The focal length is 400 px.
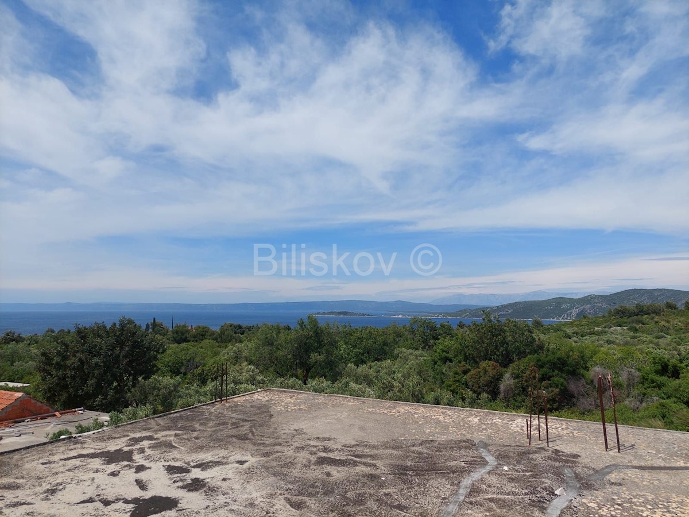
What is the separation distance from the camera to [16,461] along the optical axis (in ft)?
20.5

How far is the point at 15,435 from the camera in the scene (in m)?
8.25

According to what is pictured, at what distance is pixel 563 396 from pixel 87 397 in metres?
18.9

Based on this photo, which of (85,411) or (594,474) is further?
(85,411)

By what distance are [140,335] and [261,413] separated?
11.0 meters

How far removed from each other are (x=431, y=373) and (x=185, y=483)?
1784 centimetres

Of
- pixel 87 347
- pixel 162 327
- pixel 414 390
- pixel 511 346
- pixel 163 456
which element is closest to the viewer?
pixel 163 456

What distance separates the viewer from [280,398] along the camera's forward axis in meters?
11.4

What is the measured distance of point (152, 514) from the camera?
455 cm

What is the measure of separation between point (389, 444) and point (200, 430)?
3.77 m

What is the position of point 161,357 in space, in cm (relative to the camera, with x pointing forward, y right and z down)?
(3381, -1531, 824)

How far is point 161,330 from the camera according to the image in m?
53.4

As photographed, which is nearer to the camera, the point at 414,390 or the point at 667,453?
the point at 667,453

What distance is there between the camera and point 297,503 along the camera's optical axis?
190 inches

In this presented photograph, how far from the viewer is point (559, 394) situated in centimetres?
1493

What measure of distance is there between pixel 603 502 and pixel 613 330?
1506 inches

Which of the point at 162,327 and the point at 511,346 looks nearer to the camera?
the point at 511,346

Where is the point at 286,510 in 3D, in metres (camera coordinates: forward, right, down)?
(4.65, -0.66, 2.91)

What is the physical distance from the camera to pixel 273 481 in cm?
548

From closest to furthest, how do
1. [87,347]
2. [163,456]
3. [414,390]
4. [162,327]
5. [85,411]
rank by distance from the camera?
[163,456] → [85,411] → [414,390] → [87,347] → [162,327]

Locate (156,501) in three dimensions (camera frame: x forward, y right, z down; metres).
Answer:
(4.87, -2.27, 2.93)

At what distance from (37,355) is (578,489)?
2163 centimetres

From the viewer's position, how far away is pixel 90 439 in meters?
7.35
